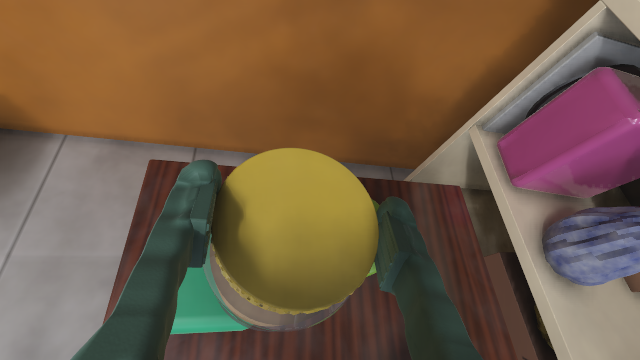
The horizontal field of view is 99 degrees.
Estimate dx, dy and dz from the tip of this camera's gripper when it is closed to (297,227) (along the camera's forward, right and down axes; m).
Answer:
(-0.014, 0.000, 0.008)

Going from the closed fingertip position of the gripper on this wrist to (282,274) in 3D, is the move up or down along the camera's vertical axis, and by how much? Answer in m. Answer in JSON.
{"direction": "down", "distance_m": 0.025}

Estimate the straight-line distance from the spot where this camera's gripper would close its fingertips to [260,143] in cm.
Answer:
92.1

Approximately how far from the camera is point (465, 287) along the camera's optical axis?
49.6 cm

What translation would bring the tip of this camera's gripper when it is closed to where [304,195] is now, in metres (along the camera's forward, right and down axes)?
(-0.005, 0.002, -0.006)

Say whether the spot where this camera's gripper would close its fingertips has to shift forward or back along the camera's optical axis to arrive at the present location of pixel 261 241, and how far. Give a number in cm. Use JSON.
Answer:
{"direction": "back", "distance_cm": 2.1}

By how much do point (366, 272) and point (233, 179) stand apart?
72 millimetres

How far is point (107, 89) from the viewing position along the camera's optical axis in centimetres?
76.4

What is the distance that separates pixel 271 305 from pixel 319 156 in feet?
0.239

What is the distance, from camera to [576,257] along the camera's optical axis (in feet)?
1.713

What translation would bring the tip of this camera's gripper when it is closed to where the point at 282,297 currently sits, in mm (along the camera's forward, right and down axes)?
(-29, -5, 32)

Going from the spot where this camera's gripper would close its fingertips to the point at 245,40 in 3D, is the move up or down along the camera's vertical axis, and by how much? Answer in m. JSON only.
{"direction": "up", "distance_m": 0.346}

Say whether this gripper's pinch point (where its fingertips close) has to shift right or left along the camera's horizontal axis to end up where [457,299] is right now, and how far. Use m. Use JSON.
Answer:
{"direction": "right", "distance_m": 0.249}

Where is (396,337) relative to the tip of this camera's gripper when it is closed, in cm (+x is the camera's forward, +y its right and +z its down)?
(29.0, 12.7, 22.9)

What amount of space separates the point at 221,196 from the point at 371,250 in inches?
2.78

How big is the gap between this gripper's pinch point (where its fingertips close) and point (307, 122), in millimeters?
823

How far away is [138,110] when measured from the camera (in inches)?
33.06

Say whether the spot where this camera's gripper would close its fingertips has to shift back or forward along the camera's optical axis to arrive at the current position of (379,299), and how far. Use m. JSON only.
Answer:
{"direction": "forward", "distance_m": 0.311}

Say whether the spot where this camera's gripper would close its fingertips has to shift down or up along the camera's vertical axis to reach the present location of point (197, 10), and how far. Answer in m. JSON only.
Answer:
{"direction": "up", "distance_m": 0.377}

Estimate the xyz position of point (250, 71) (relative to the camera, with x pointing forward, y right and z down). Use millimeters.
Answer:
(737, -186, -290)
